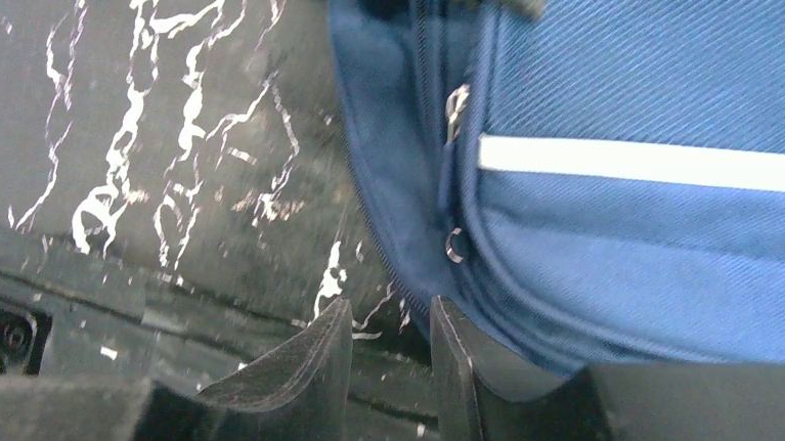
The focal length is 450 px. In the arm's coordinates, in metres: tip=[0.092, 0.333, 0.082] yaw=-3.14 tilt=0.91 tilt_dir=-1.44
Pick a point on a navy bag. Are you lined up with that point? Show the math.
Navy bag: pixel (597, 202)
Spot straight below the gripper: (402, 289)
Error right in the picture ≈ 0.070 m
Error up in the picture ≈ 0.031 m
Picture right, in the arm's axes = (cos(yaw), sin(yaw)) = (cos(-3.14), sin(-3.14)) = (-1.000, -0.002)
Picture up, in the arm's axes = (-sin(yaw), cos(yaw)) = (0.002, -1.000)
Move = error right × picture right + error up × picture up = 0.070 × (-1.000, -0.002) + 0.031 × (0.002, -1.000) = (-0.070, -0.031) m
Target = tip + move = (0.092, 0.333) + (-0.070, -0.031) = (0.022, 0.302) m
Distance to move = √((-0.070)² + (-0.031)²) = 0.077 m
Lined up (within 0.02 m)? 0.077 ≥ 0.02, so no
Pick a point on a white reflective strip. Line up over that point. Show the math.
White reflective strip: pixel (739, 169)
Spot straight below the gripper: (402, 289)
Error right in the picture ≈ 0.107 m
Error up in the picture ≈ 0.039 m
Picture right, in the arm's axes = (cos(yaw), sin(yaw)) = (cos(-3.14), sin(-3.14)) = (-1.000, -0.002)
Picture up, in the arm's axes = (-sin(yaw), cos(yaw)) = (0.002, -1.000)
Move = error right × picture right + error up × picture up = 0.107 × (-1.000, -0.002) + 0.039 × (0.002, -1.000) = (-0.107, -0.039) m
Target = tip + move = (0.092, 0.333) + (-0.107, -0.039) = (-0.015, 0.294) m
Distance to move = √((-0.107)² + (-0.039)²) = 0.114 m
Lined up already (within 0.02 m)? 0.114 ≥ 0.02, so no
